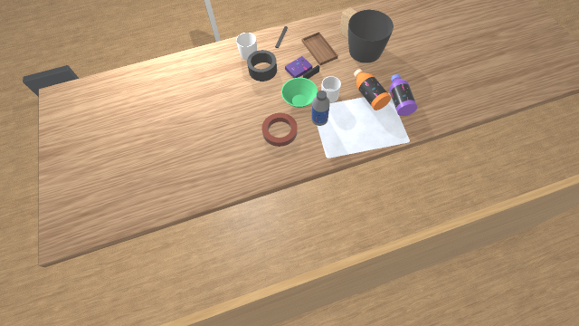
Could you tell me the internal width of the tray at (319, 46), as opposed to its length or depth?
2.7in
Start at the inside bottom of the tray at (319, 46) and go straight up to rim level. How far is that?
0.4in
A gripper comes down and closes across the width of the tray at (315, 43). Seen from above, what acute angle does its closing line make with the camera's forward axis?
63°
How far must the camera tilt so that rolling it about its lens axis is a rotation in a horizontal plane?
27°
